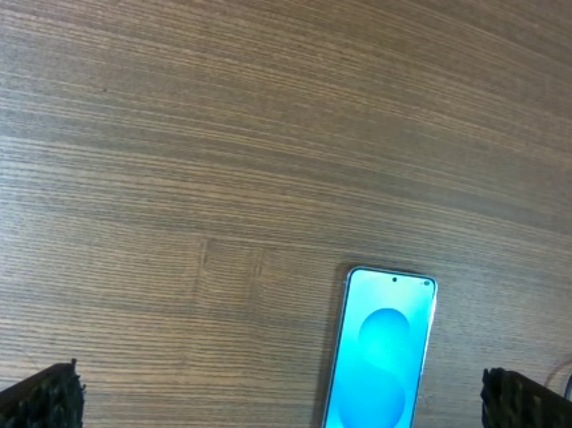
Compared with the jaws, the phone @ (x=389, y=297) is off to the right.
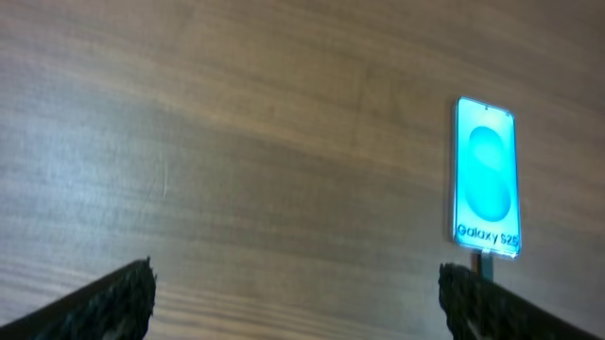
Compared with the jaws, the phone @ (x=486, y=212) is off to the right.
